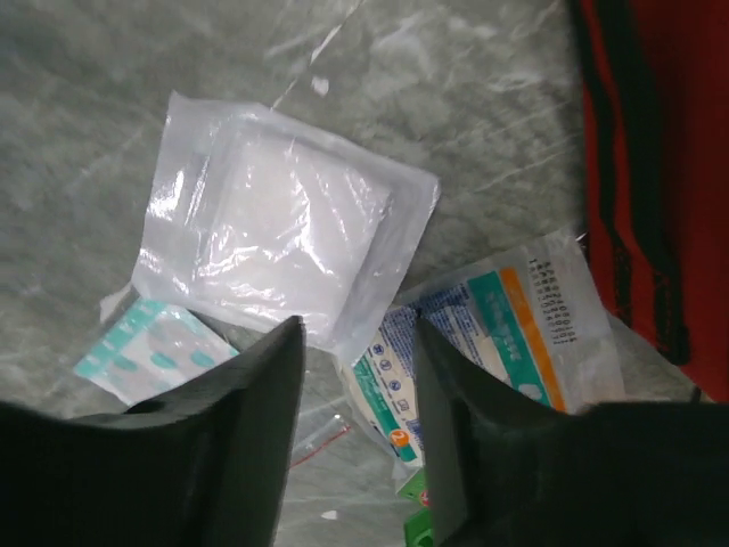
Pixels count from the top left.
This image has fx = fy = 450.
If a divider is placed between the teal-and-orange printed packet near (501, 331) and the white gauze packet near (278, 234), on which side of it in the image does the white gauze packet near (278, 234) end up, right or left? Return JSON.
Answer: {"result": "left"}
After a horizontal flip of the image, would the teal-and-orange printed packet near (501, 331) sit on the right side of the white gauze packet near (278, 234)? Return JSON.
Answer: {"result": "no"}
